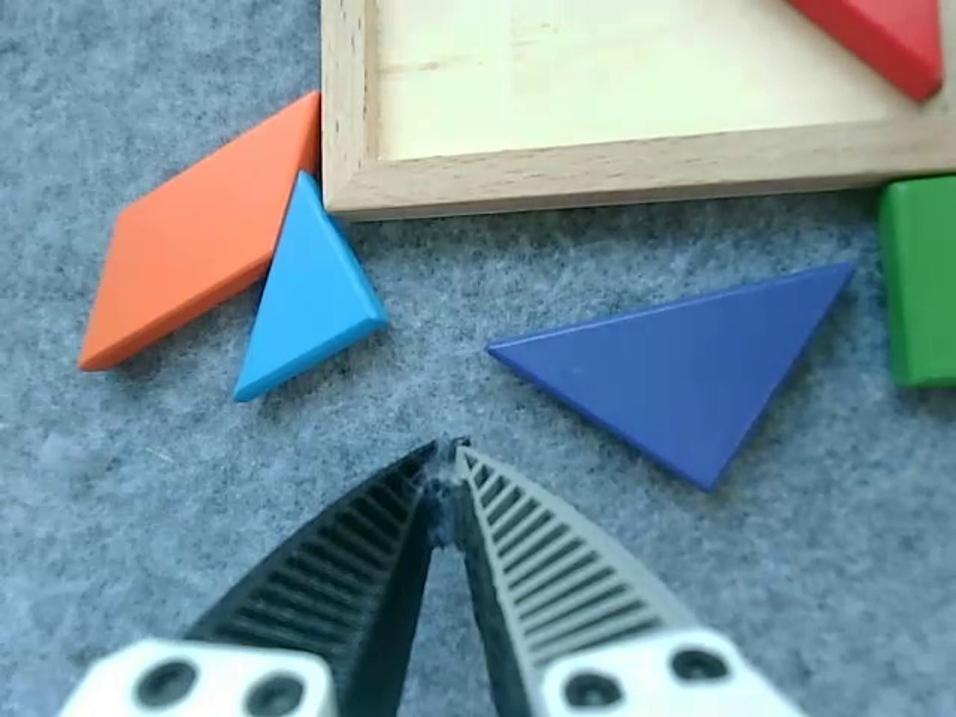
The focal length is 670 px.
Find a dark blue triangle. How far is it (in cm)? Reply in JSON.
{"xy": [678, 377], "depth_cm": 11.9}
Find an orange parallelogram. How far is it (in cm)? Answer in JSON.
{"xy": [197, 239], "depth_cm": 13.7}
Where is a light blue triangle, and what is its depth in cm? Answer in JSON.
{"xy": [320, 305], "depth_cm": 13.2}
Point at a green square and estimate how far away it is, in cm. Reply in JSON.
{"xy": [917, 215], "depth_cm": 11.4}
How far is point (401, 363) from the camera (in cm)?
13.7
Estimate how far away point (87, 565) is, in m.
0.147
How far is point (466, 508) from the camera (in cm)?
10.9
